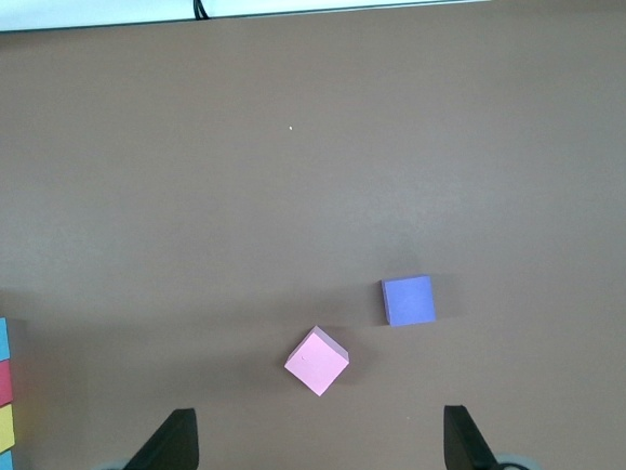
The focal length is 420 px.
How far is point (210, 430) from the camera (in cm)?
60.5
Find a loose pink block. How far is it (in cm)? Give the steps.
Pixel: (318, 361)
Edges: (298, 344), (337, 377)
Span in pixels = sqrt((337 - 298)^2 + (377 - 344)^2) = 51 px
Physical span ≈ 6.7 cm
Distance = focal length * physical span / span in pixels = 420 * 6.7 / 51 = 55.2 cm
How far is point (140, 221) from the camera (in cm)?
59.7
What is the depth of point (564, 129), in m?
0.602
